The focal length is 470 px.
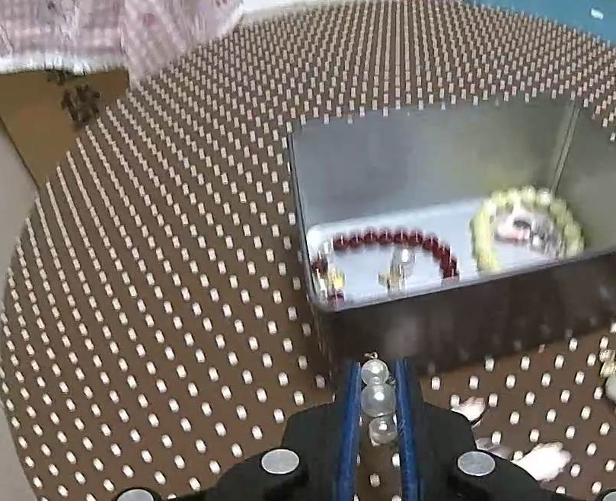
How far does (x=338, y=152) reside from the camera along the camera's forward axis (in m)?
0.218

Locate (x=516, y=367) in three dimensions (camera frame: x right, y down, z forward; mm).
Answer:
(92, 53, 192)

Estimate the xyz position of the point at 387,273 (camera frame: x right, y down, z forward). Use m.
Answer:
(0.039, 0.011, 0.230)

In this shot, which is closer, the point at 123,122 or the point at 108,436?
the point at 108,436

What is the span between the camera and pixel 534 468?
0.513 feet

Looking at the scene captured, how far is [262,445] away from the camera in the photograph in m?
0.187

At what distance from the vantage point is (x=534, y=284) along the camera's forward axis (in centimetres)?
15.2

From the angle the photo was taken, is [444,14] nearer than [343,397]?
No

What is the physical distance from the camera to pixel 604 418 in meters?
0.167

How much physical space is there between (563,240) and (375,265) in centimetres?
10.3

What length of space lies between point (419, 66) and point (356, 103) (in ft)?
0.248

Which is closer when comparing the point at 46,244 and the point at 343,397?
the point at 343,397

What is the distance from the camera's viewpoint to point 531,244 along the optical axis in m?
0.227

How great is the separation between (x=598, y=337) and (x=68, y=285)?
0.967 feet

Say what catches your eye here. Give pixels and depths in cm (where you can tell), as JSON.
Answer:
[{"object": "metal box", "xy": [478, 323], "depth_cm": 16.6}, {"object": "clear bead strand", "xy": [377, 400]}, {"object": "red bracelet", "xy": [394, 238]}]

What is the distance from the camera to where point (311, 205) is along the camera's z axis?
240 millimetres

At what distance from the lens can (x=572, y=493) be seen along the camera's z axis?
0.150 meters

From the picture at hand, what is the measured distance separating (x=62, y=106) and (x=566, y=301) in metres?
1.109
